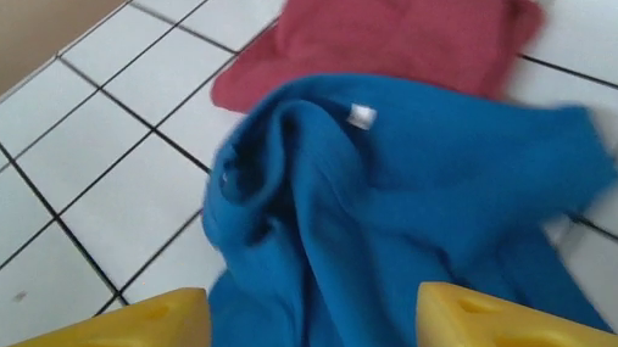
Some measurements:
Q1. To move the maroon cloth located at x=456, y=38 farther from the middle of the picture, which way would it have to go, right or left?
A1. right

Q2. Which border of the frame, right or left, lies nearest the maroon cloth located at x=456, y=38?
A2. right

